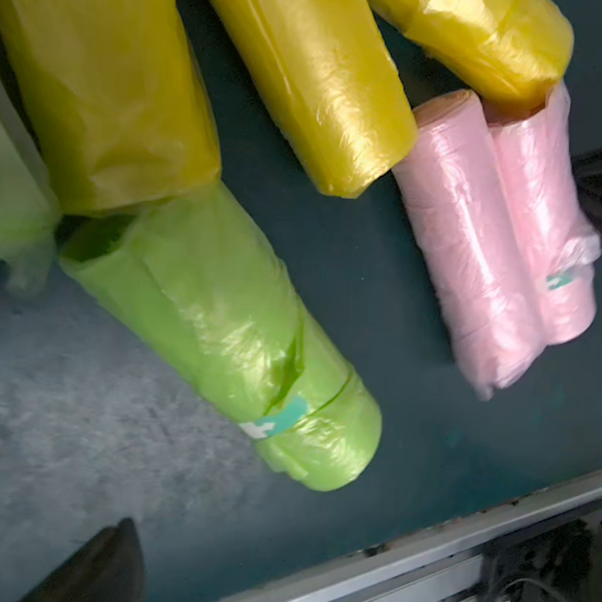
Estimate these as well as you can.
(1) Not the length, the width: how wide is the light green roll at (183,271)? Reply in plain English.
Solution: The real-world width of the light green roll at (183,271) is close to 4.7 cm.
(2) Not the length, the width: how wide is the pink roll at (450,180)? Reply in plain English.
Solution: The real-world width of the pink roll at (450,180) is close to 4.7 cm.
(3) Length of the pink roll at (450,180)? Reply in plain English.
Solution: At its longest, the pink roll at (450,180) measures roughly 15.0 cm.
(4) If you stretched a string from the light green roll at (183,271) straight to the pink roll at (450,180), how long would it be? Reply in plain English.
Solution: Going straight from the light green roll at (183,271) to the pink roll at (450,180) covers 13.1 cm.
